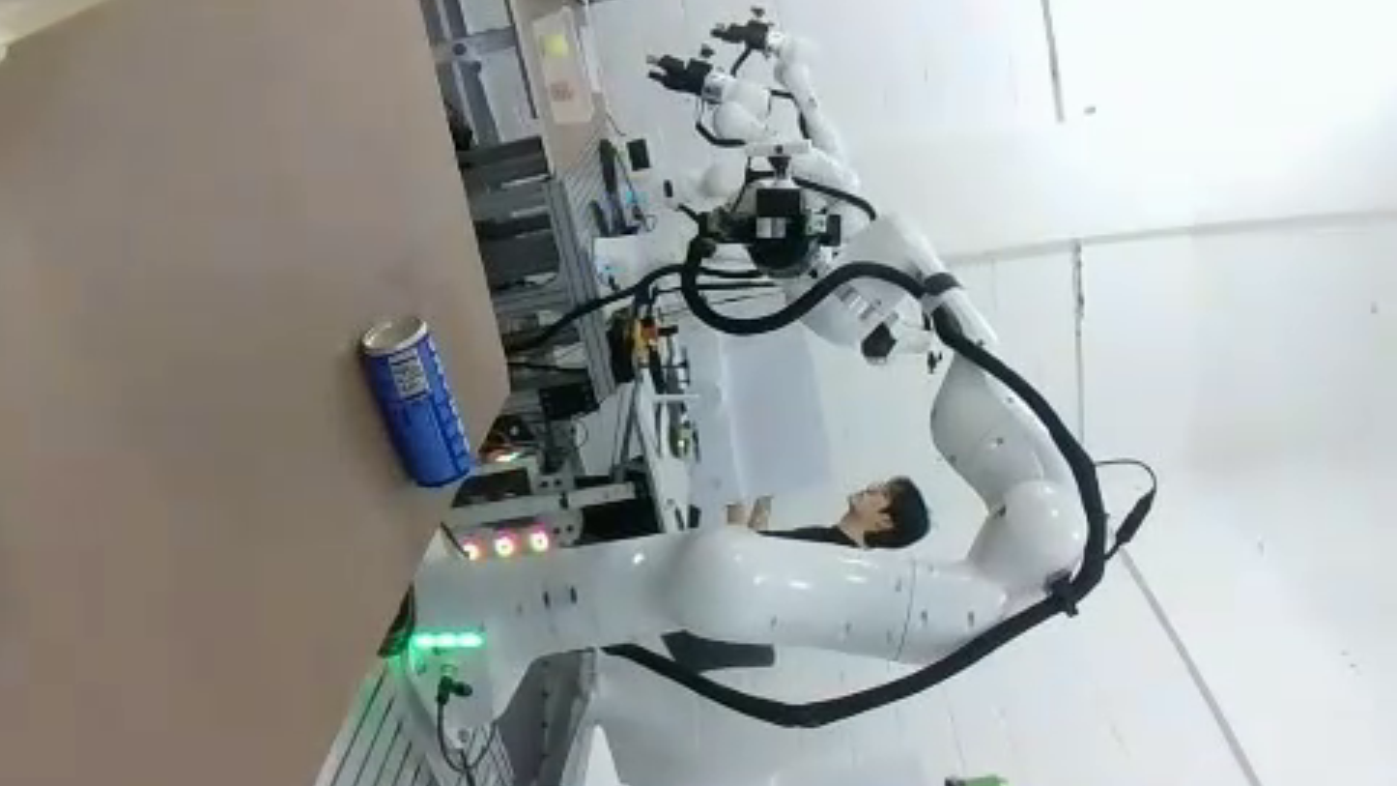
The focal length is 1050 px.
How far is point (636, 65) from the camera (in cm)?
377.5
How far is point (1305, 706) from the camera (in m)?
2.933
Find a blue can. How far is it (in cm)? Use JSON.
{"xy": [404, 366], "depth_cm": 74.7}
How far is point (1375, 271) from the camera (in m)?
3.744
